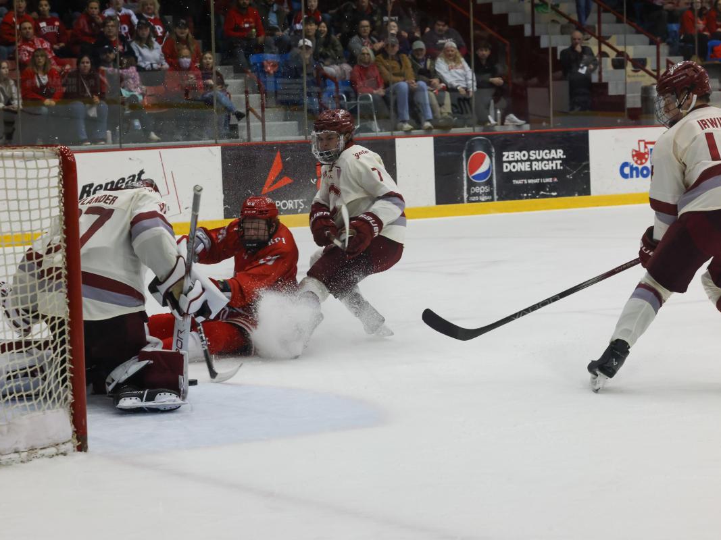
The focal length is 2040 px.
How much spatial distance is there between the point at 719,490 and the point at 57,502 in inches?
64.1

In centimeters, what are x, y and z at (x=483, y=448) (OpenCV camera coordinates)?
(35, 51, 586)

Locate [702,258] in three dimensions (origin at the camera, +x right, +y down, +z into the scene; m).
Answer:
(1.18, -0.04, 7.02)

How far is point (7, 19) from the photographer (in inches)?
649

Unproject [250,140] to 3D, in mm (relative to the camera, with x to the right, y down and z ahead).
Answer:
(-964, -1139, 17889)

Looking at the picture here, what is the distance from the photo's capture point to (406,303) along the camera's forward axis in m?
11.3

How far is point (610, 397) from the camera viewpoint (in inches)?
278

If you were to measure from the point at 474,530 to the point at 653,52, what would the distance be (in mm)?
18614

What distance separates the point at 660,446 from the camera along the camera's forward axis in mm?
5819

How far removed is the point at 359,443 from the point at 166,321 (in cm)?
261

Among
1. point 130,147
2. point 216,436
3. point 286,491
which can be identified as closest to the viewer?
point 286,491

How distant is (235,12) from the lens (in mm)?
18305

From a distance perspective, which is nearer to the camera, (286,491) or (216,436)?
(286,491)

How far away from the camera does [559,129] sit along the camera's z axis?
2071cm

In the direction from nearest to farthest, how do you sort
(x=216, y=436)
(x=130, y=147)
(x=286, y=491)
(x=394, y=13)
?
(x=286, y=491)
(x=216, y=436)
(x=130, y=147)
(x=394, y=13)

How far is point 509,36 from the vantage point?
21.0m

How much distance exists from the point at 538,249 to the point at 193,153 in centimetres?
372

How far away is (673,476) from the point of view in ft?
17.3

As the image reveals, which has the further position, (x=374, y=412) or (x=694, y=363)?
(x=694, y=363)

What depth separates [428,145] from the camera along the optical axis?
63.7 feet

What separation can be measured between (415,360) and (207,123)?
933 cm

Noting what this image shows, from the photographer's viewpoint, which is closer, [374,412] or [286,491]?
[286,491]

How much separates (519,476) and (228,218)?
12521 millimetres
